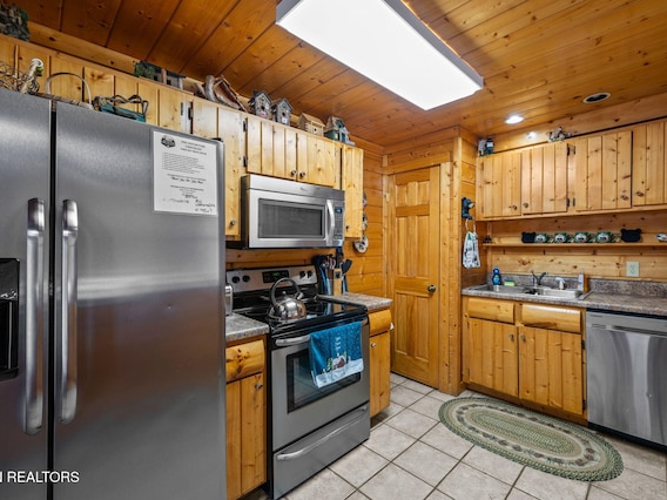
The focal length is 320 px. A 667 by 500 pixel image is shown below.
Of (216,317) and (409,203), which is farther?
(409,203)

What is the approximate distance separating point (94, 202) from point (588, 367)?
308 cm

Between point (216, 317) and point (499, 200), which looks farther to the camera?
point (499, 200)

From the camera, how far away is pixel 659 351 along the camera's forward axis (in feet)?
6.53

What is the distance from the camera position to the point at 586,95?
2.33 metres

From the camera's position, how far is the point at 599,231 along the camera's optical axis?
2.68 m

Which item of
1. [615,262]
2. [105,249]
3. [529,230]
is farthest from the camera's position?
[529,230]

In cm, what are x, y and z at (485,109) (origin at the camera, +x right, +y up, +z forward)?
(124, 114, 257)

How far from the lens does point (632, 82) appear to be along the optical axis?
7.00ft

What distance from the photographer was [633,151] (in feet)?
7.79

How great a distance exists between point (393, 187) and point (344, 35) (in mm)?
2069

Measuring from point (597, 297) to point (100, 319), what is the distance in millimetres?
3130

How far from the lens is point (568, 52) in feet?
5.90

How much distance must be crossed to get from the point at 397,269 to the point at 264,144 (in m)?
1.94

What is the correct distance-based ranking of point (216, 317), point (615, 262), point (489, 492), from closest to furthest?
point (216, 317) < point (489, 492) < point (615, 262)

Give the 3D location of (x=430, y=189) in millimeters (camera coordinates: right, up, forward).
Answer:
(962, 594, 3133)

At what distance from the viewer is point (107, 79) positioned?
1590mm

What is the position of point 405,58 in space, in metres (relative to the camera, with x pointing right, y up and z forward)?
(0.38, 1.01, 1.68)

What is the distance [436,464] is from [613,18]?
2642 mm

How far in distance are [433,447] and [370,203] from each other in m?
2.24

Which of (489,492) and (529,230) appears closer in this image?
(489,492)

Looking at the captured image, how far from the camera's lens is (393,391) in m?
3.05

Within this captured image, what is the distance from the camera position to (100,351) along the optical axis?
1.10 meters
